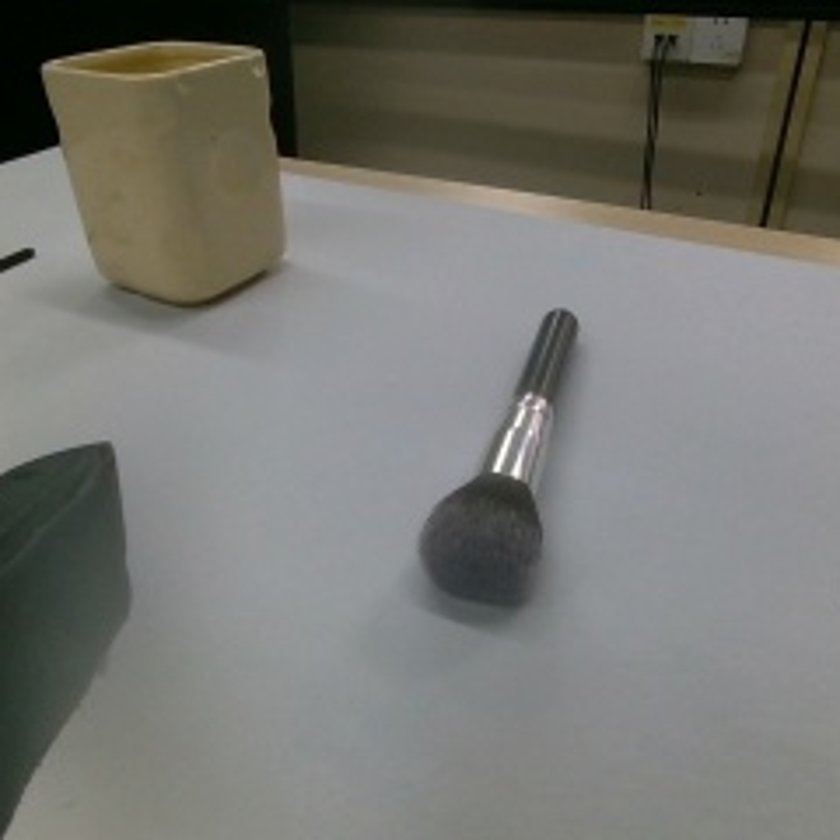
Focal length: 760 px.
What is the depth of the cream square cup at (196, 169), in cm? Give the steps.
Real size ≈ 10.0 cm
Edges: (70, 185), (278, 160)
Size in pixels = √((278 - 70)² + (185 - 160)²) = 209 px
Distance from the camera = focal length × real size / size in pixels = 760 × 10.0 / 209 = 36.4 cm
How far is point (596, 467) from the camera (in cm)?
26.2
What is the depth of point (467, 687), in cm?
19.0
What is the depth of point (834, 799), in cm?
16.3
